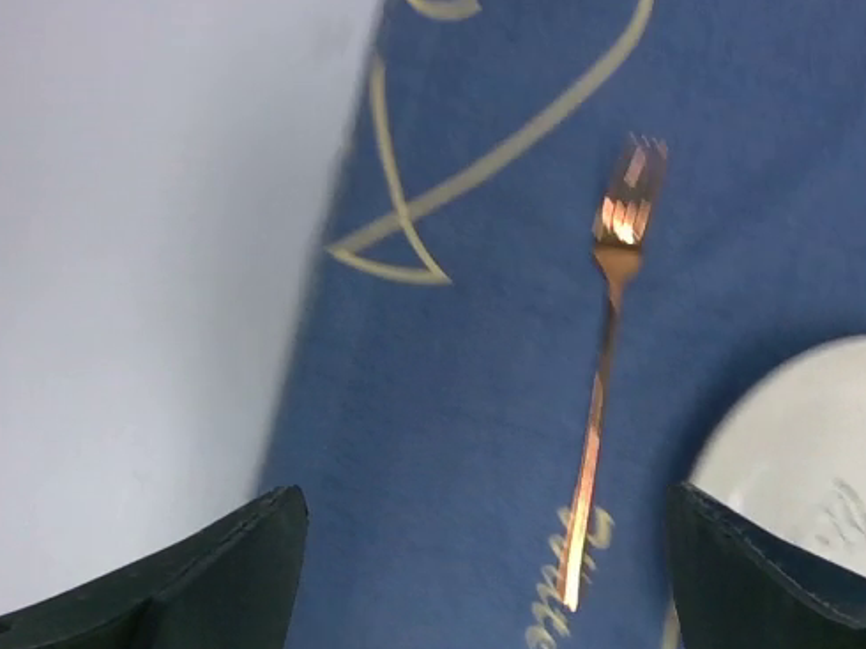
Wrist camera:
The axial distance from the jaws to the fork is 20.3 centimeters.
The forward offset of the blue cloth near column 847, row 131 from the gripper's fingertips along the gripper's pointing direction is 24.0 centimeters.
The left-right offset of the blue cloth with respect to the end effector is 17.7 centimeters right.
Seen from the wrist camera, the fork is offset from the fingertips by 7.0 centimeters right.
